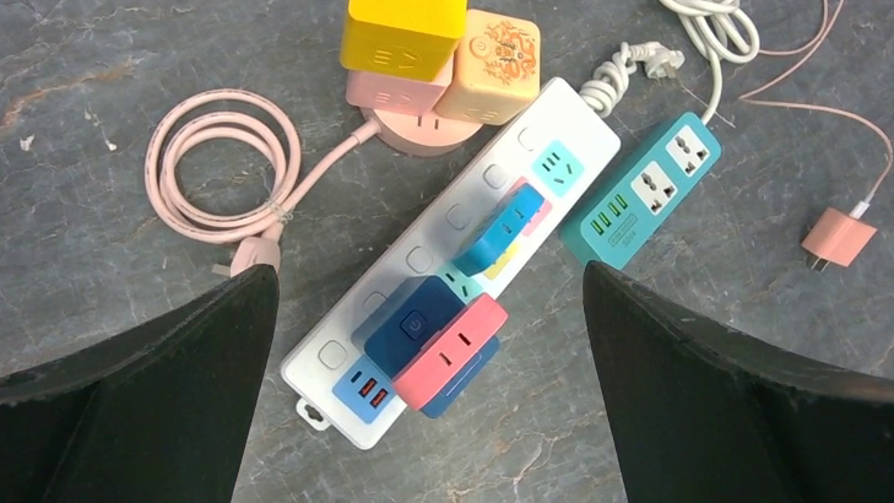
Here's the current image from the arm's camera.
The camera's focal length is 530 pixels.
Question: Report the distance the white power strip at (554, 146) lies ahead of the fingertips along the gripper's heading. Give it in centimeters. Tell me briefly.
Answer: 21.4 cm ahead.

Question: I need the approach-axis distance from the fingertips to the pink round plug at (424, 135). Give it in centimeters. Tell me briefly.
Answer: 20.1 cm along the approach axis.

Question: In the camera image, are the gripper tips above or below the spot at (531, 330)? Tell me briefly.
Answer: The gripper tips appear above the spot at (531, 330) in the camera image.

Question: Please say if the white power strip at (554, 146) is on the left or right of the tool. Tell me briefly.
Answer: Right for the white power strip at (554, 146).

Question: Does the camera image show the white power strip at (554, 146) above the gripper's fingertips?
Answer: Yes.

